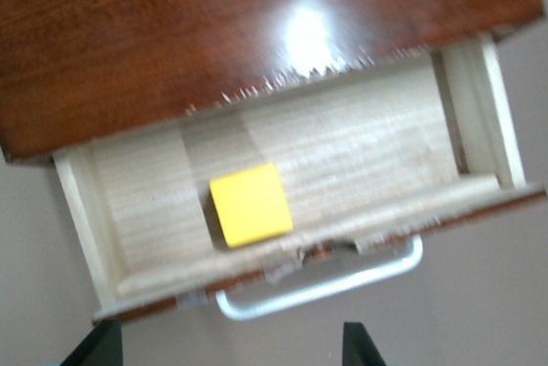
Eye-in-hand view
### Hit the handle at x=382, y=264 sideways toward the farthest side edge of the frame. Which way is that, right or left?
left

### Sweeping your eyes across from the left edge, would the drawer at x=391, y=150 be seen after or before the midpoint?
after

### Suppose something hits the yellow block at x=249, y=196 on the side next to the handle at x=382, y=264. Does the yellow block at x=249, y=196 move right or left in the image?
left

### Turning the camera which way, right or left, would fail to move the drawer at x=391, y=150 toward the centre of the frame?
left

